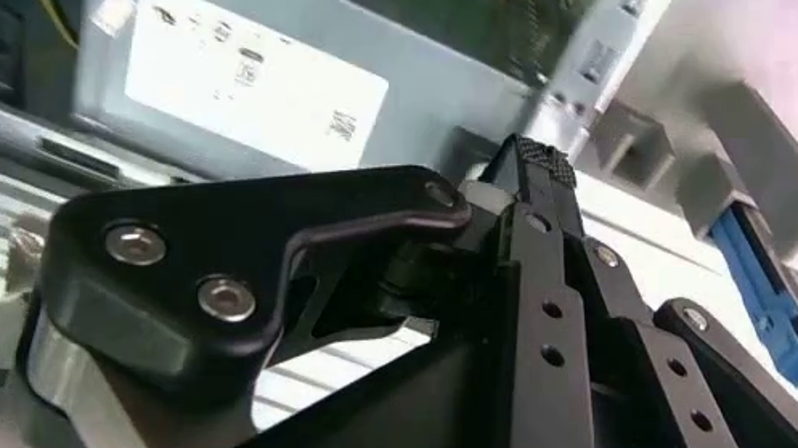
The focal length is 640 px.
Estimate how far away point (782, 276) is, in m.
0.300
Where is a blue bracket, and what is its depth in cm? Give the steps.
Location: (771, 307)
Opposite edges: (747, 307), (783, 289)
Size in pixels = √((783 - 747)² + (307 - 289)²) = 40 px
Actual size ≈ 1.8 cm
Distance from the camera = focal length × actual size / size in pixels = 640 × 1.8 / 40 = 28.8 cm
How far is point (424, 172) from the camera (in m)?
0.116
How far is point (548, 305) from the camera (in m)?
0.096
